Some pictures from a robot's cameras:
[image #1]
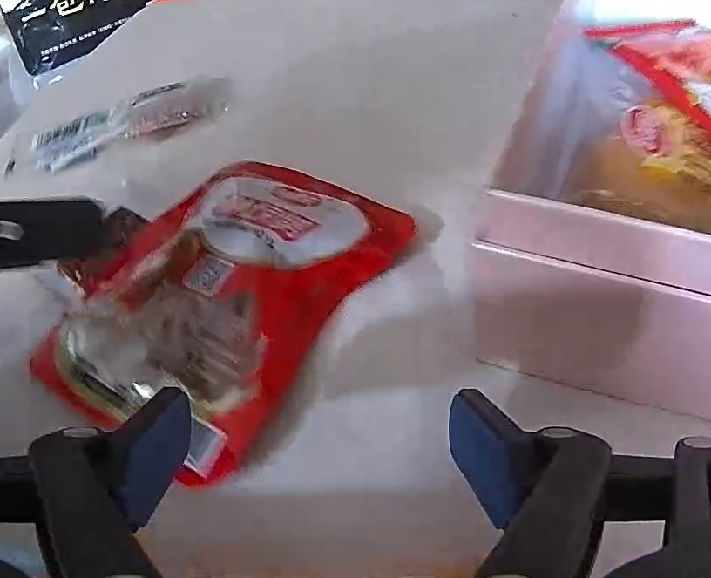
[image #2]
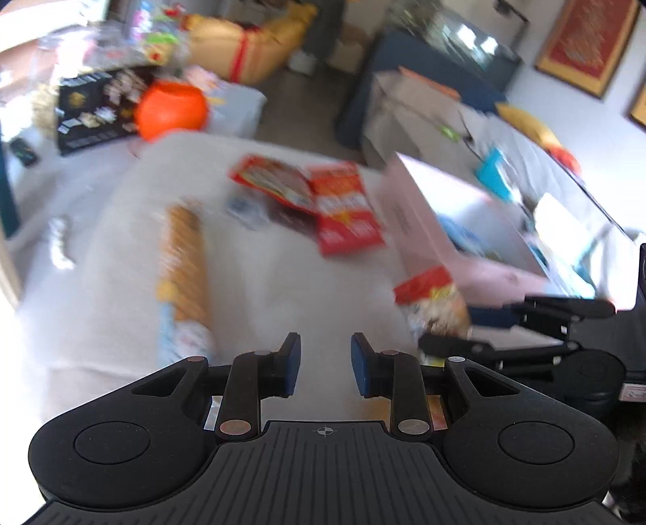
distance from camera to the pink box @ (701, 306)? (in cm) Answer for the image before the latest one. 14.2 cm
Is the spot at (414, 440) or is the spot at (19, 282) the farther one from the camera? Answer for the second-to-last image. the spot at (19, 282)
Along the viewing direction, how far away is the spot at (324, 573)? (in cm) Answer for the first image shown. 16.0 cm
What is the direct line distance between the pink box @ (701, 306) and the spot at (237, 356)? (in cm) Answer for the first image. 13.3 cm
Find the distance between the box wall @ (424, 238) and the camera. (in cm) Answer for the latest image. 29.8 cm
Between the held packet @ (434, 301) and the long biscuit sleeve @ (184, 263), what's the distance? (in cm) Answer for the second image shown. 17.4 cm
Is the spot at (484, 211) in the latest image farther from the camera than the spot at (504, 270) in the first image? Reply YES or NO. YES
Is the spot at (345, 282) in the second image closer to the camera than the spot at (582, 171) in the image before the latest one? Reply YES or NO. NO
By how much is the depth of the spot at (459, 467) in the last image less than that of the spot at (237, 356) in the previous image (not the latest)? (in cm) 15.1 cm
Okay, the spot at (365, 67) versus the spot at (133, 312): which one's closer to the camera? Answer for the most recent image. the spot at (133, 312)
